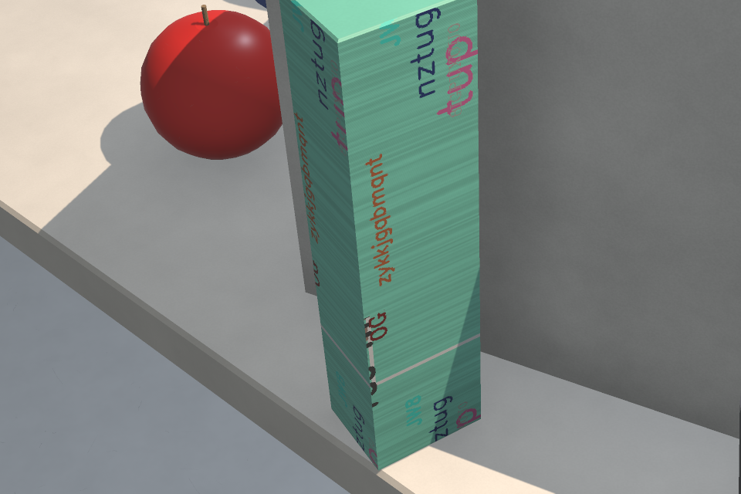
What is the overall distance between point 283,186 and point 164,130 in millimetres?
64

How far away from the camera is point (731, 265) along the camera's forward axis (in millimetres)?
433

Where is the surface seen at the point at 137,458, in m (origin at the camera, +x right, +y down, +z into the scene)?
(-0.293, 0.266, 1.576)

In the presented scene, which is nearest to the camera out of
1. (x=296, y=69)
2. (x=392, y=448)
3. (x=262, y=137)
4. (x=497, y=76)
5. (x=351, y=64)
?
(x=351, y=64)

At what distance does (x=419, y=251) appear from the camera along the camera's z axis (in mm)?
424

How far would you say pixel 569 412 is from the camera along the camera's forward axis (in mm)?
500

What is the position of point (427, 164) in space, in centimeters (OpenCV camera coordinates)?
(1.8, -2.6, 40.2)

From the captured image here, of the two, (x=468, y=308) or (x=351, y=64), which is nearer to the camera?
(x=351, y=64)

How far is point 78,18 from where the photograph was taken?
755 mm

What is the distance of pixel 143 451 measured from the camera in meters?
1.585

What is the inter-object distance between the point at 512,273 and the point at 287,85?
114 millimetres

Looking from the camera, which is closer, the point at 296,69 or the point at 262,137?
the point at 296,69

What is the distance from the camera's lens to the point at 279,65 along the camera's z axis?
481 millimetres

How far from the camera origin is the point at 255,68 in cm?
59.7

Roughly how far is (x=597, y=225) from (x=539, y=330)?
0.066 meters

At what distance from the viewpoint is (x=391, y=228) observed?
41.0 cm

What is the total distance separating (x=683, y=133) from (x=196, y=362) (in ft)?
0.807

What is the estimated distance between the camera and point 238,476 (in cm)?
154.5

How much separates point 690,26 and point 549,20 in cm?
4.7

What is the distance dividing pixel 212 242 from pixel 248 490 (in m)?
0.985

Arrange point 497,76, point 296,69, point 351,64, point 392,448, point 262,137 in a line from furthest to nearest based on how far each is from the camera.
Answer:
1. point 262,137
2. point 392,448
3. point 497,76
4. point 296,69
5. point 351,64

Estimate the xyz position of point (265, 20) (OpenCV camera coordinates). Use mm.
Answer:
(-62, -133, 739)

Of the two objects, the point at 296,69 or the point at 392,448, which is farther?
the point at 392,448
